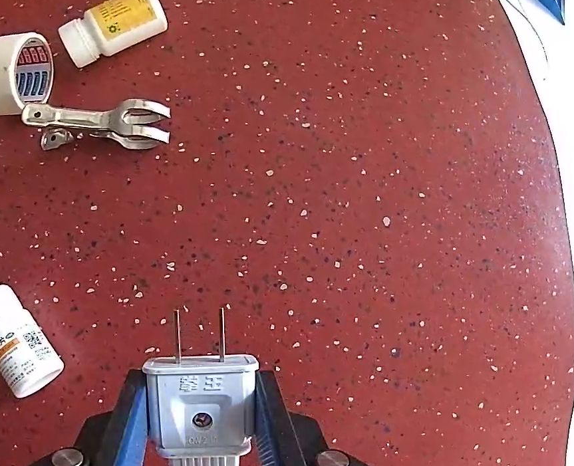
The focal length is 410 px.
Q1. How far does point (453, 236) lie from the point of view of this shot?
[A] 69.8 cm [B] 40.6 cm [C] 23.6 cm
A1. [C]

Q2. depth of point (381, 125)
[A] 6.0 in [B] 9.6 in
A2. [B]

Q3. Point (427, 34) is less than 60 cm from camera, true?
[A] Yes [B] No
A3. [A]

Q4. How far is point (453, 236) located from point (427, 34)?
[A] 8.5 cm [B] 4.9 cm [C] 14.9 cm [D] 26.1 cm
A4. [C]

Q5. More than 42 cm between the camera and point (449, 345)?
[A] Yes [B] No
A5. [B]

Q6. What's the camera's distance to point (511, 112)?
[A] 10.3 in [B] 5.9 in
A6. [A]

